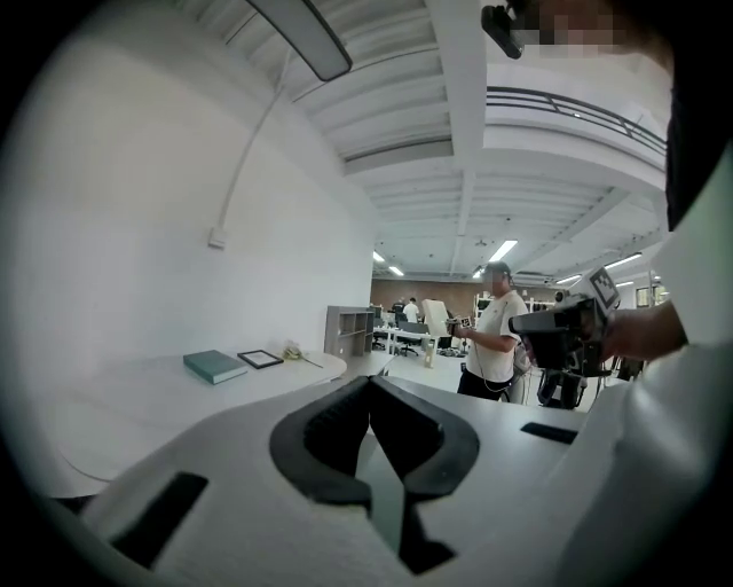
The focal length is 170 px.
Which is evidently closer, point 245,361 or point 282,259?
point 245,361

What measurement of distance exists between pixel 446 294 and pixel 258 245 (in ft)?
16.315

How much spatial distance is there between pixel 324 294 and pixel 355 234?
90.2 centimetres

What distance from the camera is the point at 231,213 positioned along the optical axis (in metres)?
0.738

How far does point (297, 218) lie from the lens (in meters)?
1.176

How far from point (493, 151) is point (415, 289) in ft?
13.303

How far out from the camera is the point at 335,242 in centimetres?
164.3

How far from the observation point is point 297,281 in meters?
1.231

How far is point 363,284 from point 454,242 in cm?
251.5

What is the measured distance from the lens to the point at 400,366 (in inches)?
142.25

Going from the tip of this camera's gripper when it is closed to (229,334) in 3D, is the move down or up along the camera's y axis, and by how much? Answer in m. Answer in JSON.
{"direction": "down", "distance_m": 0.174}

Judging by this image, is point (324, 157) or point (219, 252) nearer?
point (219, 252)

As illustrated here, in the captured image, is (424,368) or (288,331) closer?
(288,331)

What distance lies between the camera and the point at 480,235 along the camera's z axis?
3078 mm

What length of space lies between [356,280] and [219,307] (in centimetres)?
154.7

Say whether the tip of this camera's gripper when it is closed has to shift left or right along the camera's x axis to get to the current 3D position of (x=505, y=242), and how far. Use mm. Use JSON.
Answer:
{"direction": "right", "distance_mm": 2180}

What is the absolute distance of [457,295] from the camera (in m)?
4.885

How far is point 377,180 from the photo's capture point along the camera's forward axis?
198.6 centimetres

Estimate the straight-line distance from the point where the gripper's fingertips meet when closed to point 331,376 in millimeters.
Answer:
727

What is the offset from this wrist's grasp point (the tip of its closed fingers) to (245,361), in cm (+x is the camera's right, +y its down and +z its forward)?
(-60.6, 28.1, 57.8)

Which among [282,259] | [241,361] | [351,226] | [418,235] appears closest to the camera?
[241,361]

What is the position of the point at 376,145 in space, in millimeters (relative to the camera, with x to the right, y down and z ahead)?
(57, -1474, 1416)

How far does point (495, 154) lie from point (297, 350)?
2.094 meters

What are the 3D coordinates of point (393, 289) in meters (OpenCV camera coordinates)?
(0.668, -0.078, 4.984)

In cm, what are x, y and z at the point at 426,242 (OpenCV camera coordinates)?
(126.9, -112.5, 371.7)

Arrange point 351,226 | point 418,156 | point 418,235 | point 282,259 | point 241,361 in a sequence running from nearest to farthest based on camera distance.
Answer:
point 241,361, point 282,259, point 418,156, point 351,226, point 418,235

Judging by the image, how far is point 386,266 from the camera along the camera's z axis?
443.5 centimetres
